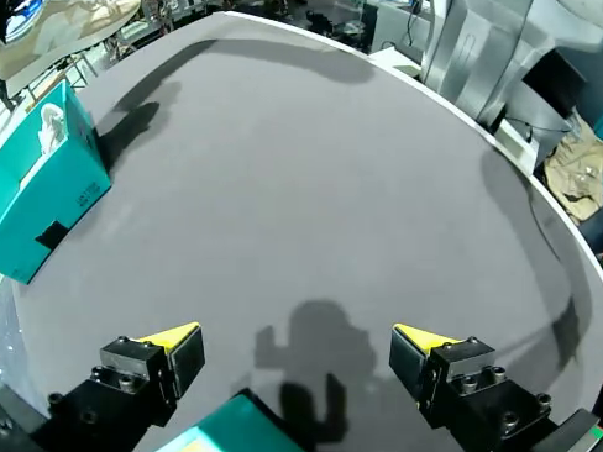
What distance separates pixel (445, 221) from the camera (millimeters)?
Seen from the camera, pixel (445, 221) lies at a depth of 343 mm.

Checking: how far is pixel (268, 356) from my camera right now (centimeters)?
The range from the camera to pixel (268, 356) is 27.1 cm.

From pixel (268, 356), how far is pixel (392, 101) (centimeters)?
Taking depth into account, pixel (268, 356) and pixel (392, 101) are 49.3 cm apart.

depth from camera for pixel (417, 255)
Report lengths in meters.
The depth of pixel (417, 255) is 0.322 m.

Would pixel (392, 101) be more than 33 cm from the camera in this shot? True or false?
true

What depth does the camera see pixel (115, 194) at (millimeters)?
Looking through the camera, pixel (115, 194) is about 370 mm away.

